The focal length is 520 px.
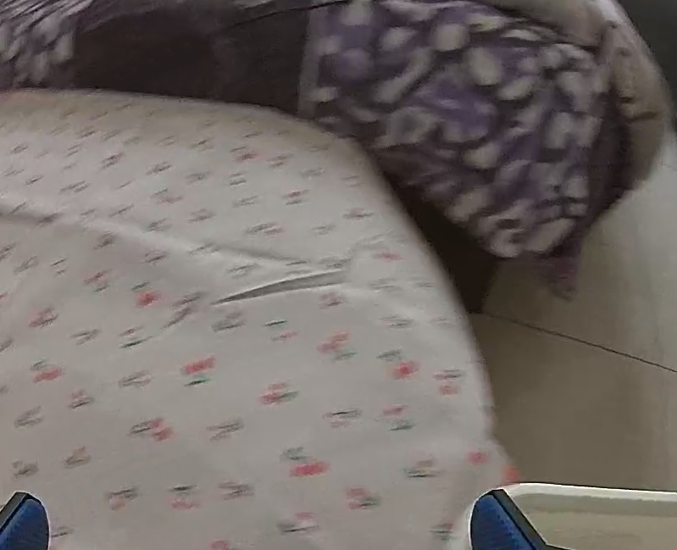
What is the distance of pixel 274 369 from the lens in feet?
0.875

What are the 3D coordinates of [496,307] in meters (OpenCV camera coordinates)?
(0.207, 0.037, 0.661)

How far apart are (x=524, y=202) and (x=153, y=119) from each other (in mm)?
325

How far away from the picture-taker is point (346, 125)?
46.7cm

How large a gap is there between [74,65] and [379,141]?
0.335 meters

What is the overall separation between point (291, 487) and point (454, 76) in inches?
14.00

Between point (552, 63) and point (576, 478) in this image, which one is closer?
point (552, 63)

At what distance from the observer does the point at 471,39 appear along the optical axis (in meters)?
0.419

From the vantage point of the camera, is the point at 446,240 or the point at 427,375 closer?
the point at 427,375

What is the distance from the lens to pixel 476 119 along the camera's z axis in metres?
0.422

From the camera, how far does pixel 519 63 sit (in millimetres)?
411

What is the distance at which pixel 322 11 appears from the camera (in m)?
0.439

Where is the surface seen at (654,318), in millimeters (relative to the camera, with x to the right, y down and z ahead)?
(472, 44, 673)

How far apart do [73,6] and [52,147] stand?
0.734 feet

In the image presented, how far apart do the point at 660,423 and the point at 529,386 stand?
0.194 m

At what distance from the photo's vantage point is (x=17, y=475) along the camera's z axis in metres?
0.213

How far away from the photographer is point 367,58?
1.434 ft

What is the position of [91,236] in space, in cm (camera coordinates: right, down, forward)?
(-16.4, -3.0, 32.3)

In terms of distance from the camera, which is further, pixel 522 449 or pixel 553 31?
pixel 522 449

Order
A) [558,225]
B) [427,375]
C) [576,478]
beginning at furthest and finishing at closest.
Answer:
[576,478], [558,225], [427,375]

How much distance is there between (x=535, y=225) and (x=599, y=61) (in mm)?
189

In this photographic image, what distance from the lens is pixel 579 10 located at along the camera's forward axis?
0.424m

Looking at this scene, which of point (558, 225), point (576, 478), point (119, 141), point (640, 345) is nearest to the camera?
point (119, 141)
